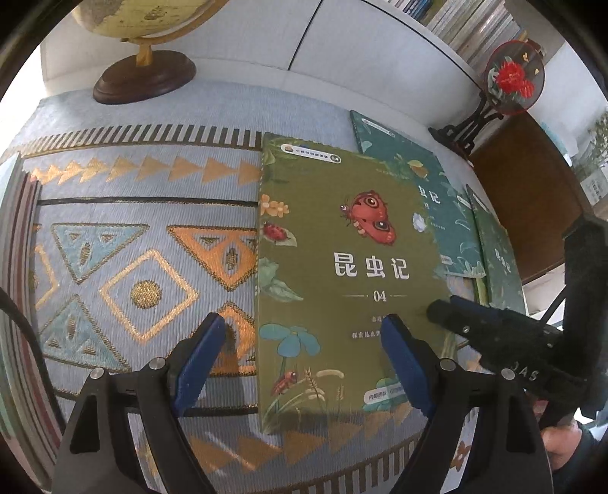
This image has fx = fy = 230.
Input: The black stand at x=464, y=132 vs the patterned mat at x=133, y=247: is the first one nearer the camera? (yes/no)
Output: no
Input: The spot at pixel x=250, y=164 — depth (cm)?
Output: Measured from the camera, the spot at pixel x=250, y=164 is 17.0 cm away.
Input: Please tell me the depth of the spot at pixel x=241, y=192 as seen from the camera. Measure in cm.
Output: The spot at pixel x=241, y=192 appears at a camera distance of 15.7 cm.
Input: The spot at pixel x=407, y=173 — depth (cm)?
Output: Judging by eye, the spot at pixel x=407, y=173 is 24.6 cm from the camera.
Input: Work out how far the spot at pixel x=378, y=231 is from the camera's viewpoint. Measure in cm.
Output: From the lens, the spot at pixel x=378, y=231 is about 17.6 cm away.
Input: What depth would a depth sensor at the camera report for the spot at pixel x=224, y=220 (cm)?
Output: The spot at pixel x=224, y=220 appears at a camera distance of 14.3 cm.
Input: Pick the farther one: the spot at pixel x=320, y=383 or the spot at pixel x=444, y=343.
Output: Between the spot at pixel x=320, y=383 and the spot at pixel x=444, y=343, the object deeper in the scene is the spot at pixel x=444, y=343.
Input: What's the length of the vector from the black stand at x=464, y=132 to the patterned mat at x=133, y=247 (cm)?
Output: A straight line from the black stand at x=464, y=132 to the patterned mat at x=133, y=247 would be 60.6 cm long.
